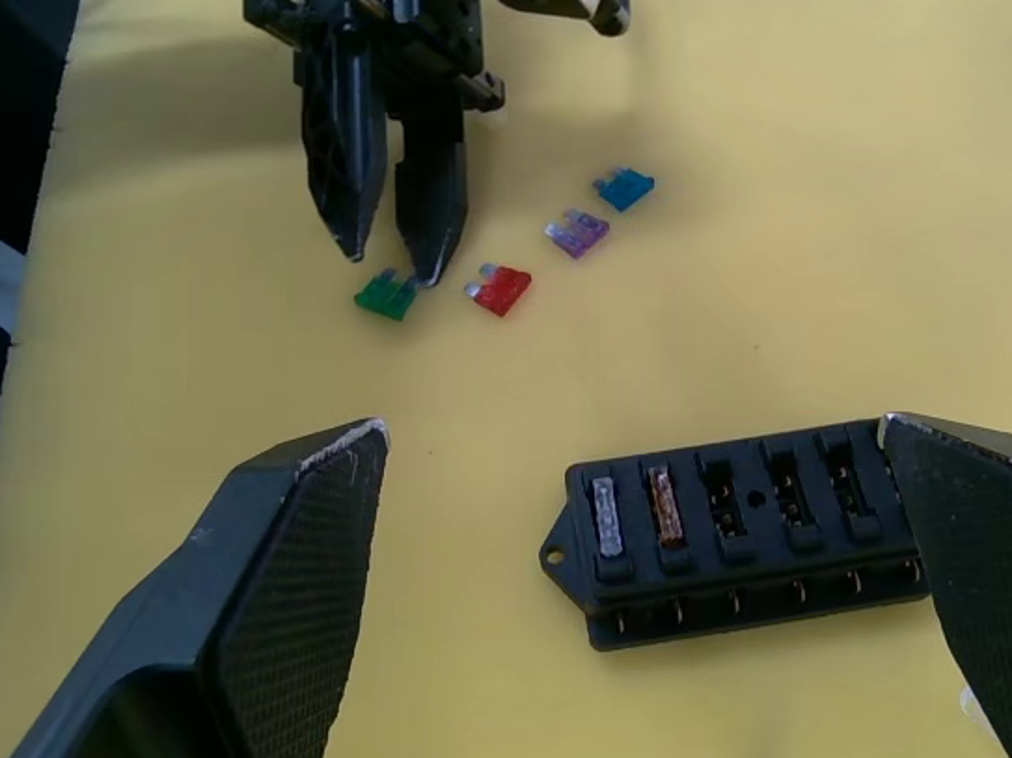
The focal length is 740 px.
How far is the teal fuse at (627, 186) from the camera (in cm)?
29.9
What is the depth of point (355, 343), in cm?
25.5
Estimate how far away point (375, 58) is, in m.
0.245
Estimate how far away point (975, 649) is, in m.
0.082
